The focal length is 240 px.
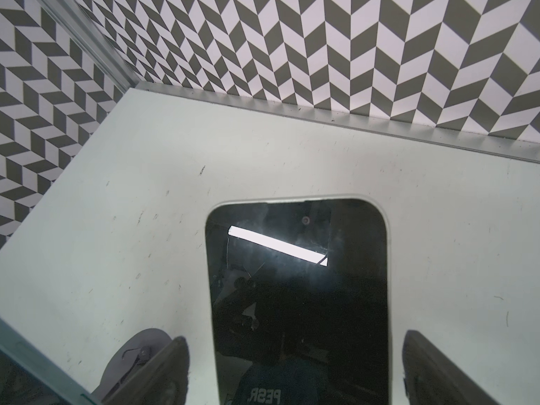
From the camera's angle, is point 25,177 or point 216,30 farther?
point 25,177

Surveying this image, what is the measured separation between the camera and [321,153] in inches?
11.17

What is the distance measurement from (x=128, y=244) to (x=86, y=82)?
0.344 m

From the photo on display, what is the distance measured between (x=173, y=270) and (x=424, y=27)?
0.322 m

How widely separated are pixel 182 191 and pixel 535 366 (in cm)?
36.2

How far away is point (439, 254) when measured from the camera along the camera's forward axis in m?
0.194

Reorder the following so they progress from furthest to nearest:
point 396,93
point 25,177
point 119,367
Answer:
1. point 25,177
2. point 396,93
3. point 119,367

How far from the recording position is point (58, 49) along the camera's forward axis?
0.427m

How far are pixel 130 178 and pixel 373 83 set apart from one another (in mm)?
335

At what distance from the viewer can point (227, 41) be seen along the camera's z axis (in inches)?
12.16

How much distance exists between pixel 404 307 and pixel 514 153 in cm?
19.6

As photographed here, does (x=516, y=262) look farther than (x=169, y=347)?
Yes

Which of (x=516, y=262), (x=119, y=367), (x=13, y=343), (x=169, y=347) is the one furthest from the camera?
(x=119, y=367)

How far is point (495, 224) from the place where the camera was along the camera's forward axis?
19.3 cm

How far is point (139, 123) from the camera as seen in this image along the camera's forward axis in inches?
15.86

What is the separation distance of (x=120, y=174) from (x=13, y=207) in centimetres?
21.8

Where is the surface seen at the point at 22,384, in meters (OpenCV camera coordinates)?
(-0.119, 0.082, 0.118)

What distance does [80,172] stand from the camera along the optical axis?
1.264 ft

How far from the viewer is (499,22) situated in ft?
0.565

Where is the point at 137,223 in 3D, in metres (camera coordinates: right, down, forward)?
(-0.164, 0.027, 0.305)

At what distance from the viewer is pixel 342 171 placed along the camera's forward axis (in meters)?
0.265

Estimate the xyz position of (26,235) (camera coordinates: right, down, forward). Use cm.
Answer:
(-33.7, 4.4, 35.3)

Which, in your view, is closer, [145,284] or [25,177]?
[145,284]
